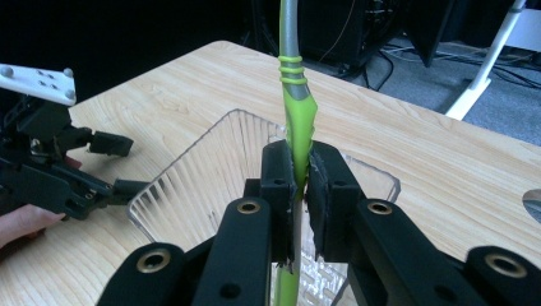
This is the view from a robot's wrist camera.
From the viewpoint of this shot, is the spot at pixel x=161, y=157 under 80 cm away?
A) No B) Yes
B
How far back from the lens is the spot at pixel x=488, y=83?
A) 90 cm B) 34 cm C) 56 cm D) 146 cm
D
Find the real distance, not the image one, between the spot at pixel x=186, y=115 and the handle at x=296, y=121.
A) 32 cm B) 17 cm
A
